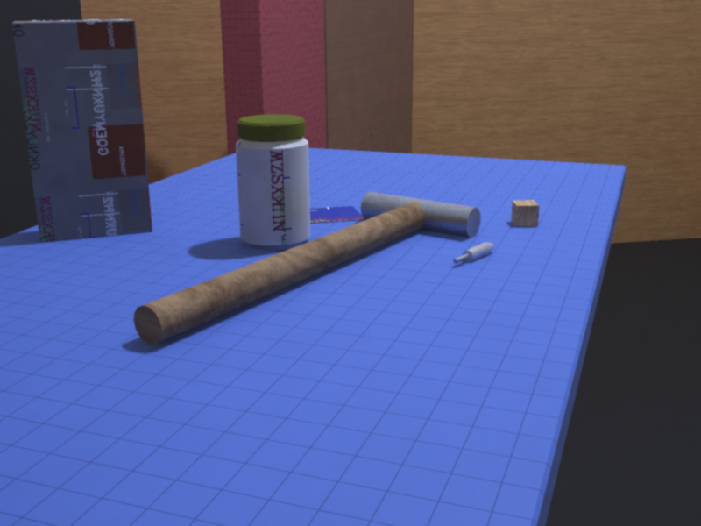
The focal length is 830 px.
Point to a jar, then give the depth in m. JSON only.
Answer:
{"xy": [272, 181], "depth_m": 0.670}

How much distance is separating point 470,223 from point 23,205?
28.36 inches

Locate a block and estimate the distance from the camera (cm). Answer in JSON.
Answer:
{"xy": [525, 213], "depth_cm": 75.4}

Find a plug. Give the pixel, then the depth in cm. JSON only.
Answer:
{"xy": [475, 252], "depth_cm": 65.8}

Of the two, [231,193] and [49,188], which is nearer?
[49,188]

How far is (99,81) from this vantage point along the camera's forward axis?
699 millimetres

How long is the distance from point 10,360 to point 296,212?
0.889ft

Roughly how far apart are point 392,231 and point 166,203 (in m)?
0.278

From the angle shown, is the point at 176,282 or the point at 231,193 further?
the point at 231,193

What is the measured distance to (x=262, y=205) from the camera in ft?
2.219

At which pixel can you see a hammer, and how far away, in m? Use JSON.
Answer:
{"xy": [301, 262], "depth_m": 0.600}

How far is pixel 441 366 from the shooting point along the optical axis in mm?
474

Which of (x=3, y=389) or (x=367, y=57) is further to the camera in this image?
(x=367, y=57)

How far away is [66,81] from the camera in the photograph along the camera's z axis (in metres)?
0.691

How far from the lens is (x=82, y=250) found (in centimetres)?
69.9

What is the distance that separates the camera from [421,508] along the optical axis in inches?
13.47

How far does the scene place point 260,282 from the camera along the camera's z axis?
1.853 feet

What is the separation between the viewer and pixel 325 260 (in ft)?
2.041

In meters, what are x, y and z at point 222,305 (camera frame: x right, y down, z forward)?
(-0.083, 0.027, 0.536)

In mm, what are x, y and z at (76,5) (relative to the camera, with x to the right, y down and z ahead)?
(-405, -380, 1230)

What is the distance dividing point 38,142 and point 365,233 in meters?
0.286
